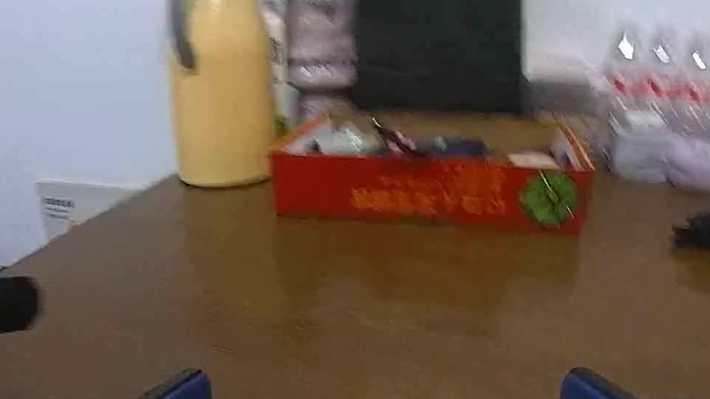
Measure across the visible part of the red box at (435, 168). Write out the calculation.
True size ≈ 31.8 cm
Edge pixels: (271, 159), (592, 178)
Apparent size = √((592 − 271)² + (178 − 159)²) = 322 px
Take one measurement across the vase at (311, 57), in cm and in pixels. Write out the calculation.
True size ≈ 10.5 cm
Edge pixels: (287, 59), (355, 56)
Apparent size = √((355 − 287)² + (59 − 56)²) = 68 px
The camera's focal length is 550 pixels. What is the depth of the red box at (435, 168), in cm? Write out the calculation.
Distance = focal length × true size / apparent size = 550 × 31.8 / 322 = 54.3 cm
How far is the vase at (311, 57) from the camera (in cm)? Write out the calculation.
Distance = focal length × true size / apparent size = 550 × 10.5 / 68 = 84.9 cm
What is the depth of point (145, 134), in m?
1.097
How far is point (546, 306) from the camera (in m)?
0.405
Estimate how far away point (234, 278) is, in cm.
45.0
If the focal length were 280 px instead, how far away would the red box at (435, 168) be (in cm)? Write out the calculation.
Distance = focal length × true size / apparent size = 280 × 31.8 / 322 = 27.7 cm
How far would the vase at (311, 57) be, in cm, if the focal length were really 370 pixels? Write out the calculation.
Distance = focal length × true size / apparent size = 370 × 10.5 / 68 = 57.1 cm
